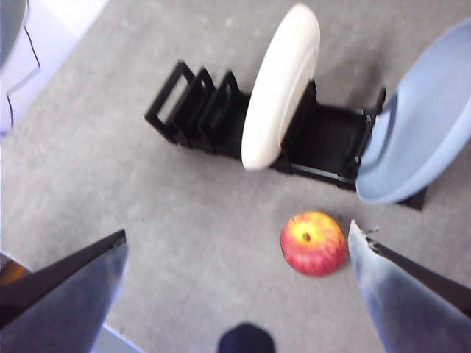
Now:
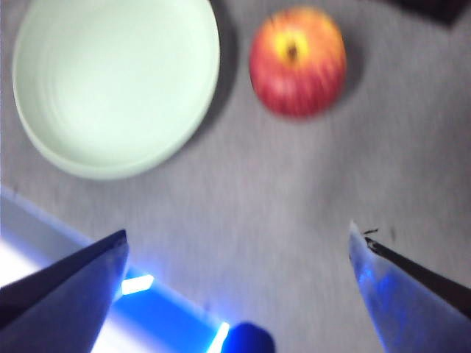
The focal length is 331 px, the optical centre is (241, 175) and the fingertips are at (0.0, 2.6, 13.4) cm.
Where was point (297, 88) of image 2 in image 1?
[310, 258]
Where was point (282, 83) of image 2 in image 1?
[301, 256]
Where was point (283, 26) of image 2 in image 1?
[300, 223]
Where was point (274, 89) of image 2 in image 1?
[296, 259]
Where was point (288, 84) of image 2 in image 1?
[305, 257]
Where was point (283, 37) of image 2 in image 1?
[300, 229]
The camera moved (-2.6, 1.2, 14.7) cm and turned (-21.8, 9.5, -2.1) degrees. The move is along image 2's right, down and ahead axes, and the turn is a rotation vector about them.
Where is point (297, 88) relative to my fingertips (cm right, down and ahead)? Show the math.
Match in image 1: (310, 258)
Lens distortion: small
Without the rotation = (310, 258) rotated by (21.8, -9.5, 2.1) degrees = (252, 131)
Parallax in x = 252 − 297 = -45 px
Pixels from centre = 252 − 241 = 11 px
Depth = (focal length × move right − pixels from centre × move ahead) ÷ parallax = (331 × (-2.6) − 11 × 14.7) ÷ (-45) = (-860.6 − 161.7) ÷ (-45) = -1022.3 ÷ (-45) = 22.7 cm
Right of the camera = (x − centre x) × depth ÷ focal length = (297 − 241) × 22.7 ÷ 331 = 3.8 cm
Down from the camera = (y − centre y) × depth ÷ focal length = (88 − 175) × 22.7 ÷ 331 = -6.0 cm
From the fingertips = (right, down, depth) − fingertips = (3.8, -6.0, 22.7) − (0.0, 2.6, 13.4) = (3.8, -8.6, 9.3) cm
Between the fingers? no
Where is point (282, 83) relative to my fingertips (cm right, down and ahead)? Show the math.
Match in image 1: (301, 256)
Lens distortion: small
Without the rotation = (301, 256) rotated by (21.8, -9.5, 2.1) degrees = (244, 129)
Parallax in y = 129 − 83 = 46 px
Pixels from centre = 129 − 175 = -46 px
Depth = (focal length × move down − pixels from centre × move ahead) ÷ parallax = (331 × 1.2 − (-46) × 14.7) ÷ 46 = (397.2 − (-676.2)) ÷ 46 = 1073.4 ÷ 46 = 23.3 cm
Right of the camera = (x − centre x) × depth ÷ focal length = (282 − 241) × 23.3 ÷ 331 = 2.9 cm
Down from the camera = (y − centre y) × depth ÷ focal length = (83 − 175) × 23.3 ÷ 331 = -6.5 cm
From the fingertips = (right, down, depth) − fingertips = (2.9, -6.5, 23.3) − (0.0, 2.6, 13.4) = (2.9, -9.1, 9.9) cm
Between the fingers? no
